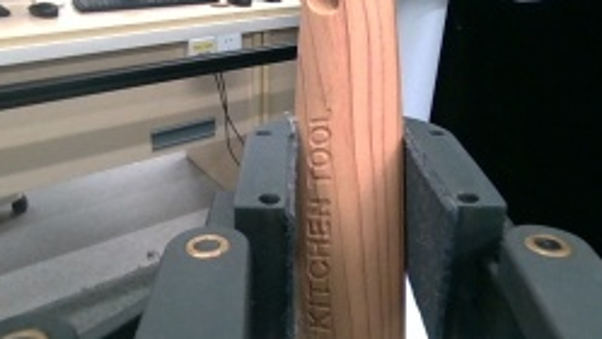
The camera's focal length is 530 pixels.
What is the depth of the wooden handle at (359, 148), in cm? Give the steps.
Real size ≈ 1.8 cm
Edge pixels: (301, 148), (400, 148)
Size in the image = 400 − 301 = 99 px
Distance = focal length × real size ÷ size in the image = 530 × 1.8 ÷ 99 = 9.6 cm
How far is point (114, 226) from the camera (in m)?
1.996
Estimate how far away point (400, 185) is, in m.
0.095
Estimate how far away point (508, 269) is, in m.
0.069
